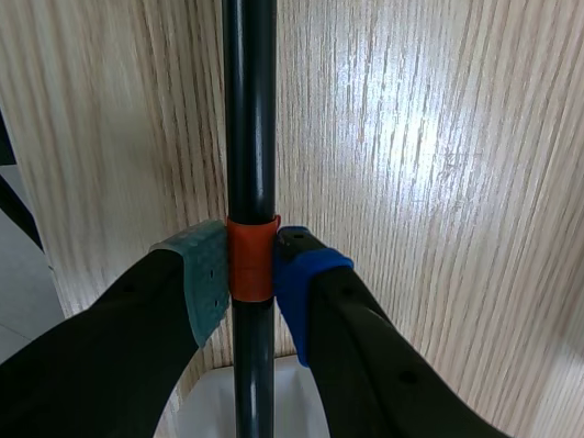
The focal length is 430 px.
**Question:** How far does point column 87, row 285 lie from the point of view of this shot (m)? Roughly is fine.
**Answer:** 0.13 metres

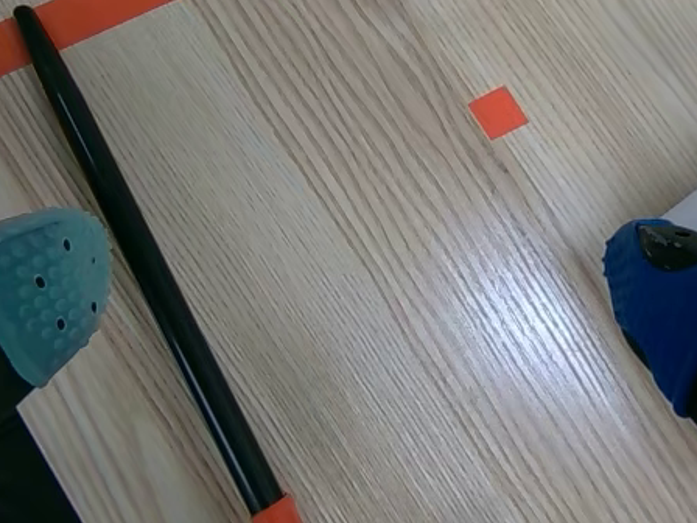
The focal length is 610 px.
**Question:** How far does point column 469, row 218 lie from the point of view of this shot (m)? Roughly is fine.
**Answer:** 0.24 metres

